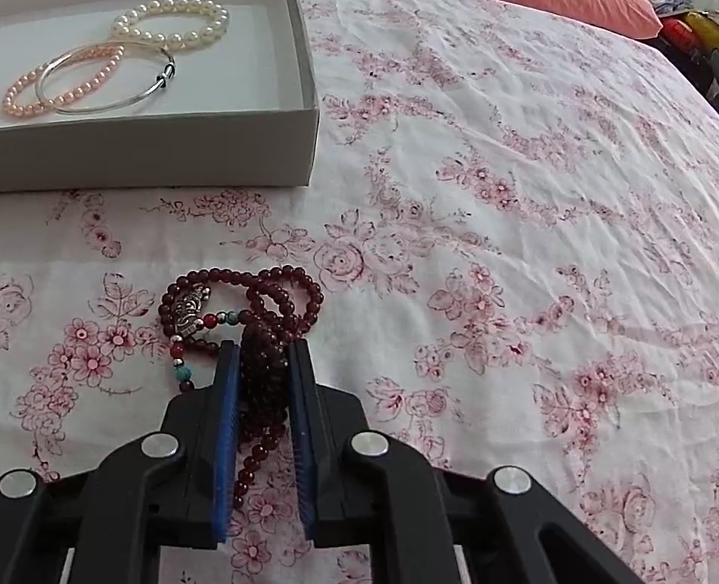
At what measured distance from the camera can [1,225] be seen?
0.442ft

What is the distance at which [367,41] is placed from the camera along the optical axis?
0.250 meters

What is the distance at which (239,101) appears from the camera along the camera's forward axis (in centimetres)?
19.3

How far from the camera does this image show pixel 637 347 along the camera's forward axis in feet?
0.520

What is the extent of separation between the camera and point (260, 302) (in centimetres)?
13.8

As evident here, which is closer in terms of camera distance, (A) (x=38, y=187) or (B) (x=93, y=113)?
(A) (x=38, y=187)

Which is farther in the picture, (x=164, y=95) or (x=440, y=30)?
(x=440, y=30)

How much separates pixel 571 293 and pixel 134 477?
15.8 cm

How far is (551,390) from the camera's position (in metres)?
0.142

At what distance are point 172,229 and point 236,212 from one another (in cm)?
2.4

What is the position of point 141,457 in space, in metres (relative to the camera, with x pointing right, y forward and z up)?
(-0.034, 0.066, -0.028)

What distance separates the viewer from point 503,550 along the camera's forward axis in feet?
0.193

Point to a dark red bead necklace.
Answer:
(242, 308)

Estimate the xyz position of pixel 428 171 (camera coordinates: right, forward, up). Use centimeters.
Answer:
(3.0, 18.9, 4.9)

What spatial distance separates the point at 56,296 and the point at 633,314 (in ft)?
0.702

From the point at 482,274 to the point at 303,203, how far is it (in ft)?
0.229

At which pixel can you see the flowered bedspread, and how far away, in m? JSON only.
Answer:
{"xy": [528, 241], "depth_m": 0.178}

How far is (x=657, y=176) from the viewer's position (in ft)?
0.762

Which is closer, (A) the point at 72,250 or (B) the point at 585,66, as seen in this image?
(A) the point at 72,250
